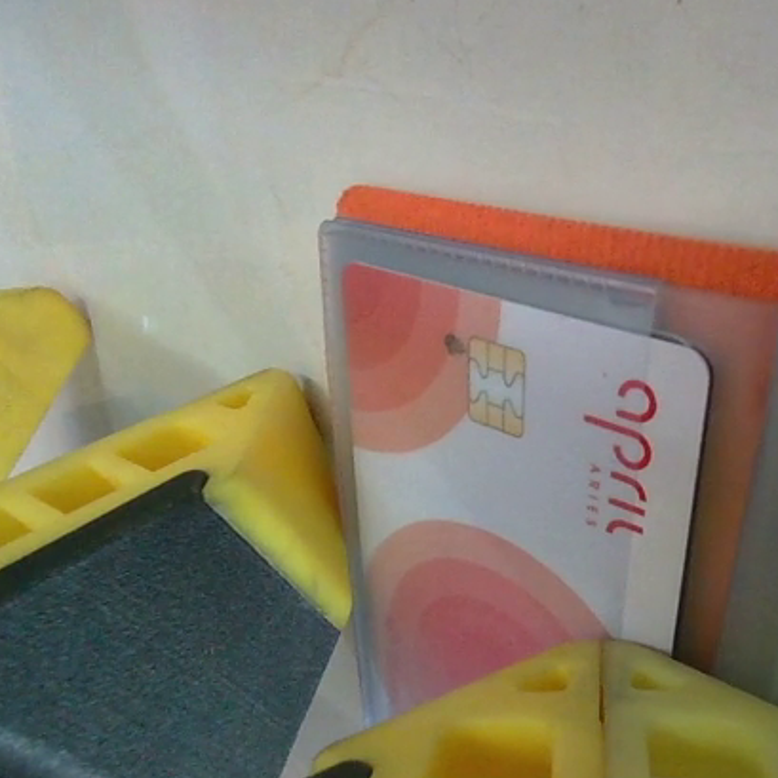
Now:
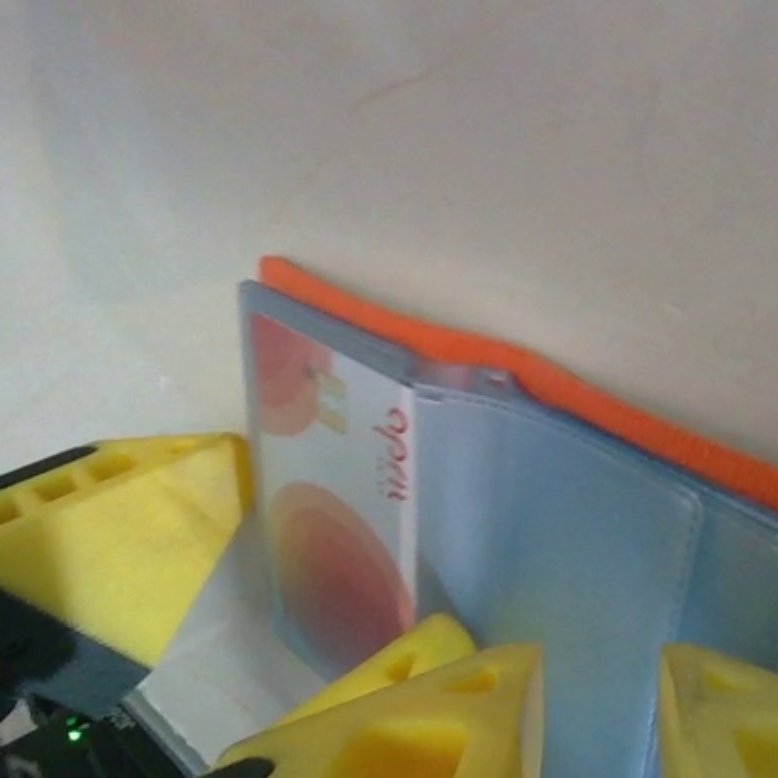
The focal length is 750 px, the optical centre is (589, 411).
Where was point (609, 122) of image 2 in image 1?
out of view
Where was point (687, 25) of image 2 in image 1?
out of view
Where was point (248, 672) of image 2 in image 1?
hidden
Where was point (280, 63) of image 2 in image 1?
out of view
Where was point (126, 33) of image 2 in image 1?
out of view
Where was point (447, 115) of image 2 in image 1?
out of view
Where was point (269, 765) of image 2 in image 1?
on the gripper
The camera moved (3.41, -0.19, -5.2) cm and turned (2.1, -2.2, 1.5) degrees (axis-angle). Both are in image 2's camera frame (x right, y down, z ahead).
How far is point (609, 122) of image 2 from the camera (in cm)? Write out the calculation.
Same point in image 1: out of view, so can't triangulate
Estimated depth ≈ 10.3 cm
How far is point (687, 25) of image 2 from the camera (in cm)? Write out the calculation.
Same point in image 1: out of view, so can't triangulate
Estimated depth ≈ 9.3 cm
